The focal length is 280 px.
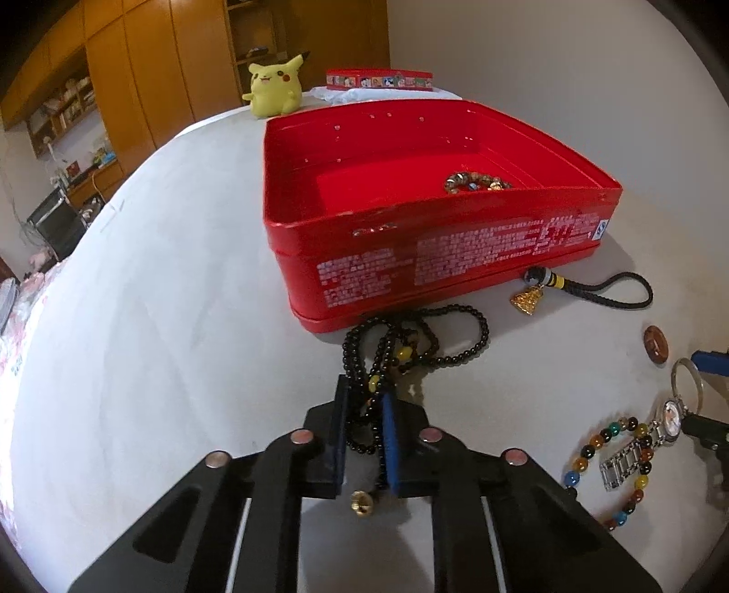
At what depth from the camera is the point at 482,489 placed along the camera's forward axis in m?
0.06

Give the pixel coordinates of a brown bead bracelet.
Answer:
[475,181]

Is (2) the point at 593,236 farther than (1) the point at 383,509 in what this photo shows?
Yes

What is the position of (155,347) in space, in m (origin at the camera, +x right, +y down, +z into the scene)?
(-0.133, 0.024, 0.141)

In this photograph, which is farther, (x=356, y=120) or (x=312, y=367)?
(x=356, y=120)

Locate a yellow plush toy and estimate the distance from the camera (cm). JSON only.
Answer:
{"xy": [274, 87], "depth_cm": 45.0}

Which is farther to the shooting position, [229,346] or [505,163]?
[505,163]

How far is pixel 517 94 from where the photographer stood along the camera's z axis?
2.891 ft

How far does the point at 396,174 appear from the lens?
0.26m

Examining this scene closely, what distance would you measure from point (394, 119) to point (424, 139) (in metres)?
0.05

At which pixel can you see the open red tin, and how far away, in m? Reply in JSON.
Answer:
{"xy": [409, 260], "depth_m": 0.122}

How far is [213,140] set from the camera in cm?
46.0

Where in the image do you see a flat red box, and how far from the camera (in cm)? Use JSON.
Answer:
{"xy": [377, 80], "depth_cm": 52.9}

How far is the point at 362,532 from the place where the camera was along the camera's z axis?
83mm

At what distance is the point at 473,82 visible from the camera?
1.11 meters

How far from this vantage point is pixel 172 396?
0.12 metres

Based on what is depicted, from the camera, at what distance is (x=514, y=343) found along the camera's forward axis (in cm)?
13.2

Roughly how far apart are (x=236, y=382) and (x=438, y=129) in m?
0.34

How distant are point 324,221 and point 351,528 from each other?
11.7cm

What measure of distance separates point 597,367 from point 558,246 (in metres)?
0.08

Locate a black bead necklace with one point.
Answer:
(437, 340)

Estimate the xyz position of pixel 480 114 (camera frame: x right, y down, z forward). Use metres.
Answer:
(0.139, -0.235, 0.253)

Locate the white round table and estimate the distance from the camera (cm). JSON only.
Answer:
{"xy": [160, 297], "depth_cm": 16.9}
